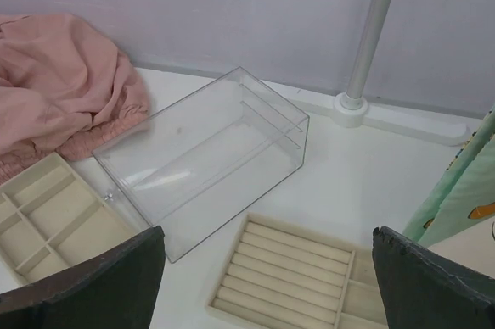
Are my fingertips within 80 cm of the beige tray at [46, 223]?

Yes

